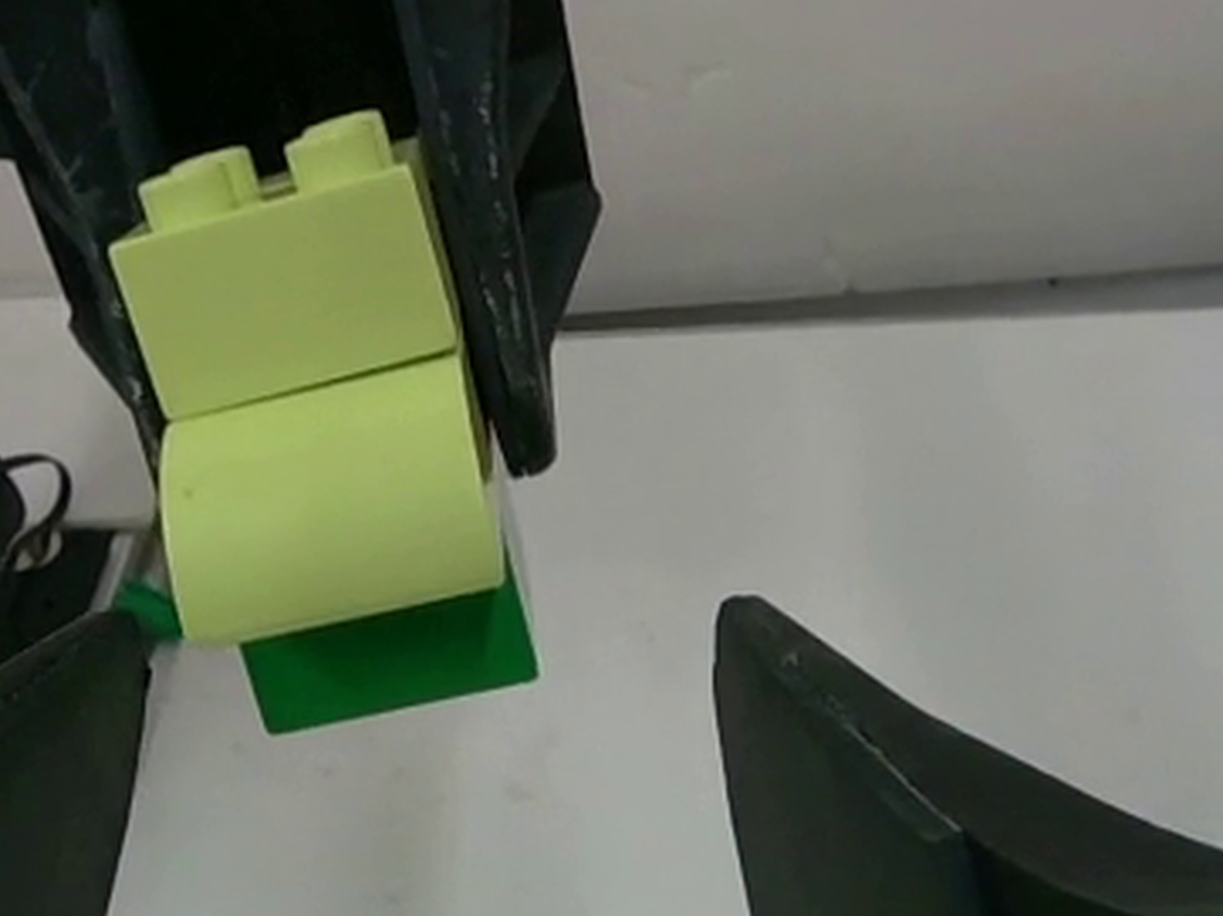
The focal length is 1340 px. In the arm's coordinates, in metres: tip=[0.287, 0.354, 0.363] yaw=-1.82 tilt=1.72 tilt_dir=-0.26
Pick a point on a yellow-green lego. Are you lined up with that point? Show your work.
Yellow-green lego: at (292, 282)
Where the gripper would land if lowered straight down: (429, 631)
Gap right in the image ≈ -0.010 m
Gap up in the image ≈ 0.013 m
Image right, in the arm's axes = (cos(yaw), sin(yaw)) = (cos(-1.82), sin(-1.82)) = (-0.247, -0.969)
Image up, in the arm's axes = (-sin(yaw), cos(yaw)) = (0.969, -0.247)
Move = gap right × image right + gap up × image up = -0.010 × (-0.247, -0.969) + 0.013 × (0.969, -0.247) = (0.015, 0.006) m
Target = tip + move = (0.287, 0.354) + (0.015, 0.006) = (0.302, 0.360) m
Distance to move = √(0.015² + 0.006²) = 0.016 m
Lined up (within 0.02 m)? 0.016 < 0.02, so yes
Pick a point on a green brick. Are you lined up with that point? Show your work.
Green brick: at (451, 650)
Where the gripper would land if lowered straight down: (429, 631)
Gap right in the image ≈ 0.002 m
Gap up in the image ≈ -0.006 m
Image right, in the arm's axes = (cos(yaw), sin(yaw)) = (cos(-1.82), sin(-1.82)) = (-0.247, -0.969)
Image up, in the arm's axes = (-sin(yaw), cos(yaw)) = (0.969, -0.247)
Move = gap right × image right + gap up × image up = 0.002 × (-0.247, -0.969) + (-0.006) × (0.969, -0.247) = (-0.006, 0.000) m
Target = tip + move = (0.287, 0.354) + (-0.006, 0.000) = (0.281, 0.354) m
Distance to move = √((-0.006)² + 0.000²) = 0.006 m
Lined up (within 0.02 m)? 0.006 < 0.02, so yes
